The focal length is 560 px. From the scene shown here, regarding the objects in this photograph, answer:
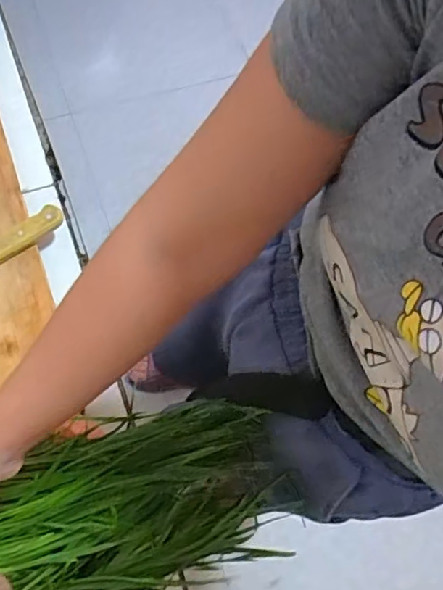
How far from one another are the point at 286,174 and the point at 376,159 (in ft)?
0.175

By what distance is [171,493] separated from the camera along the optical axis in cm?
49.1

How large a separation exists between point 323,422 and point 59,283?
42.8 centimetres

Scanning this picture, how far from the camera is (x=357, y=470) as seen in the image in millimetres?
474

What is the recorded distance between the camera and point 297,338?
1.557ft

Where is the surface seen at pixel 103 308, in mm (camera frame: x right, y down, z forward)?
(-80, 10, 362)

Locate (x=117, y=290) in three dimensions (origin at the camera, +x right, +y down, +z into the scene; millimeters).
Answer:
(-70, -2, 356)

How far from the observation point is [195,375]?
81.7 centimetres

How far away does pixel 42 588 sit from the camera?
45.9cm

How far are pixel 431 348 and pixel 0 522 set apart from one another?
1.330 feet

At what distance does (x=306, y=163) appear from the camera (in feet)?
1.008

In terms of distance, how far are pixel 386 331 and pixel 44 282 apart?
46.3 centimetres

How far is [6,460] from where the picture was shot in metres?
0.407

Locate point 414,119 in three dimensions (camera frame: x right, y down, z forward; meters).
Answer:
(0.077, -0.072, 0.251)

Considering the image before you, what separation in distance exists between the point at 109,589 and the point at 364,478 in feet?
0.763

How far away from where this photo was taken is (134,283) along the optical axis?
1.157ft

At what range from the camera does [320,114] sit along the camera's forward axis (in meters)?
0.273

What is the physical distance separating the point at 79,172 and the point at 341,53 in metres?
1.418
